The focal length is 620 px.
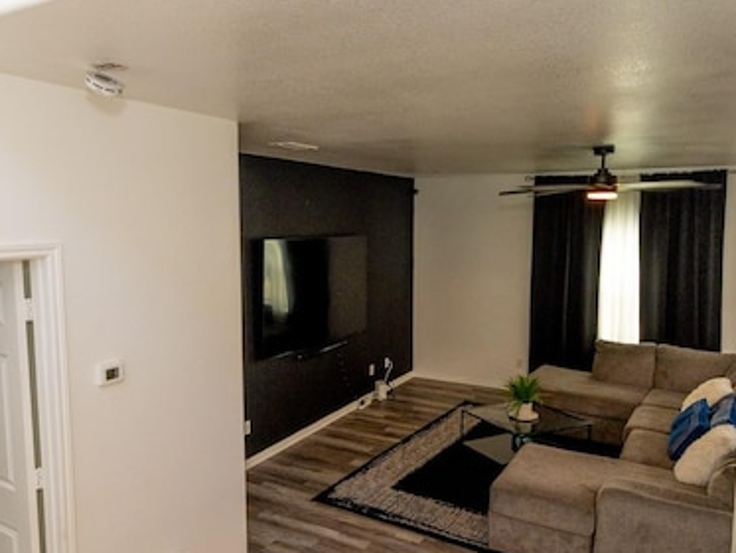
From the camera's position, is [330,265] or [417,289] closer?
[330,265]

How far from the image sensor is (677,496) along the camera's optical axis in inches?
134

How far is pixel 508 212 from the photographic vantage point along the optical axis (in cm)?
742

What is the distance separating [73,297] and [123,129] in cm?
75

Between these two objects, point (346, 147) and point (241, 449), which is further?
point (346, 147)

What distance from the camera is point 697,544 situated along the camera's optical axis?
3328 mm

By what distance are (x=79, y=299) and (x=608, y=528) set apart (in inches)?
120

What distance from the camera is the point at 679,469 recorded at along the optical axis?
3.63 m

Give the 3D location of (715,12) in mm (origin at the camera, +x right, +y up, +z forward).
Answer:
(859, 652, 1571)

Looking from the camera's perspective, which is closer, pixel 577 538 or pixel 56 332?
pixel 56 332

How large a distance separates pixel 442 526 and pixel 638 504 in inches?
52.5

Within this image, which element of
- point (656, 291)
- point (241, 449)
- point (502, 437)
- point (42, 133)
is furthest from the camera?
point (656, 291)

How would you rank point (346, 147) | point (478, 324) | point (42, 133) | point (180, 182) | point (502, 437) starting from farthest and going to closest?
point (478, 324) > point (502, 437) > point (346, 147) > point (180, 182) > point (42, 133)

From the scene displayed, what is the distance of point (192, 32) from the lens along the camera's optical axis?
170cm

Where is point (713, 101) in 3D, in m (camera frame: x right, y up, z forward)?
(1.50, 0.76, 2.76)

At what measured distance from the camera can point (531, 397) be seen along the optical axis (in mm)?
5030

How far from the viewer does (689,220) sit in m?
6.29

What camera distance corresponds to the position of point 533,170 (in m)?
6.71

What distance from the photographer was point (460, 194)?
303 inches

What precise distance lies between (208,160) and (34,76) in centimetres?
101

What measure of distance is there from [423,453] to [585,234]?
10.1 ft

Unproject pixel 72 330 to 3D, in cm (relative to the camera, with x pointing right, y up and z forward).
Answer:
(-121, -22, 250)

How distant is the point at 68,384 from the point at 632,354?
5.30 metres
